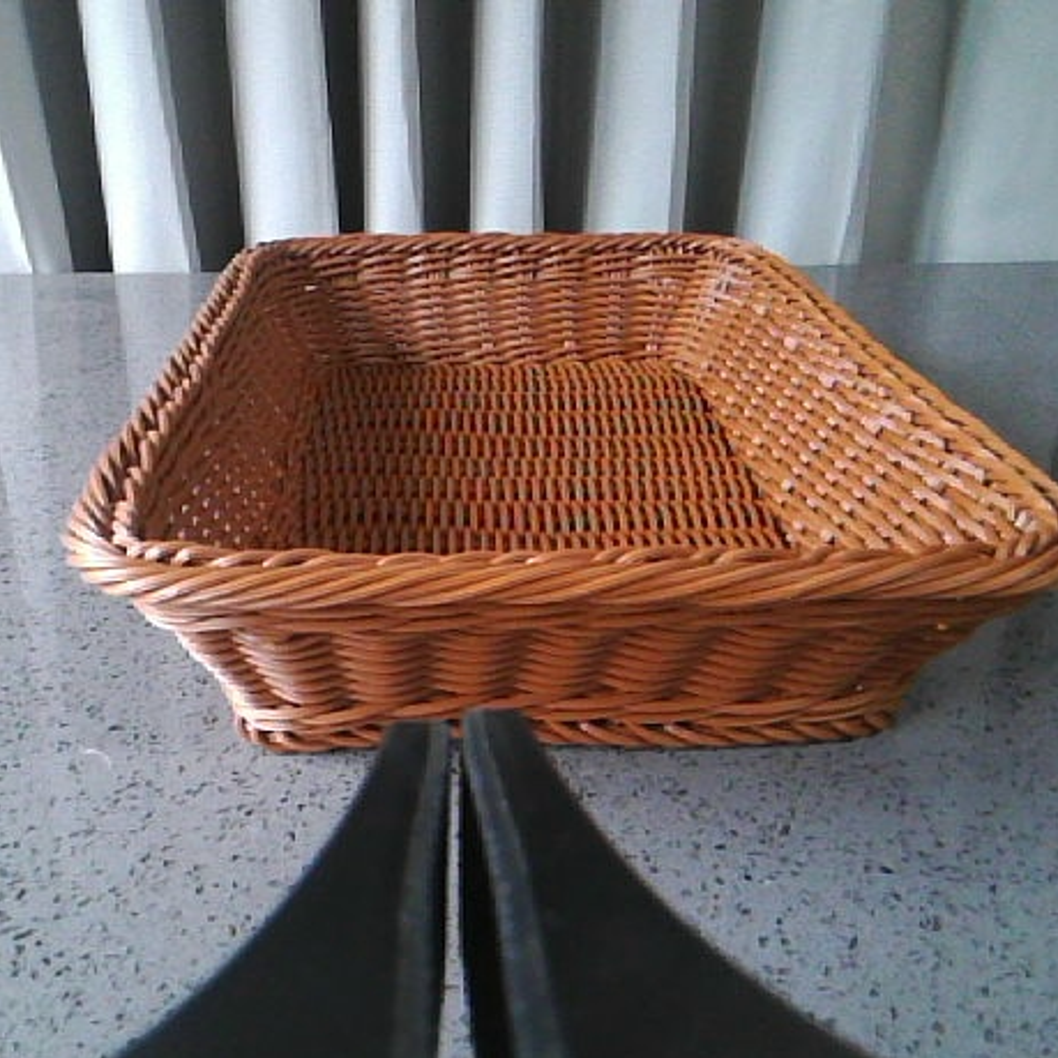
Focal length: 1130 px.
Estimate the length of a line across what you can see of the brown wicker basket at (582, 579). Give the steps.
Physical size ≈ 24.4 cm
Edges: (81, 495), (1053, 484)
Apparent size = √((1053 - 81)² + (495 - 484)²) = 972 px
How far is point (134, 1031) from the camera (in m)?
0.220
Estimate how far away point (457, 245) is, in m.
0.533
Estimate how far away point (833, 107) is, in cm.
72.8
